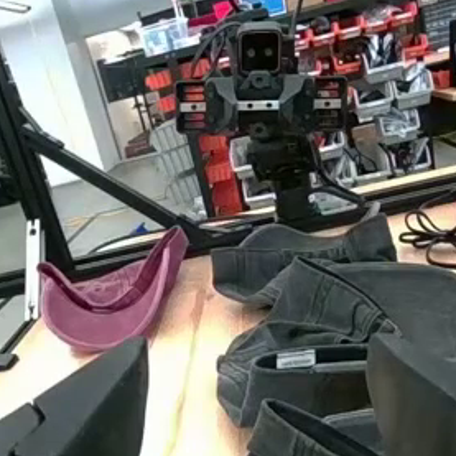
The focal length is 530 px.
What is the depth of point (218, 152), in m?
2.792
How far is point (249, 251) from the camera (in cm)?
60.4
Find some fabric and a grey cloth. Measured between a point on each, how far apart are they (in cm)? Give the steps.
Fabric: at (97, 311), depth ≈ 63.7 cm
Grey cloth: at (247, 264), depth ≈ 59.3 cm
Offset across the image ≈ 18.5 cm
Depth offset = 63.7 - 59.3 = 4.4 cm
Distance = √(offset across the image² + depth offset²) = √(18.5² + 4.4²) = 19.0 cm
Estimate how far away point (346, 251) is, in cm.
53.7
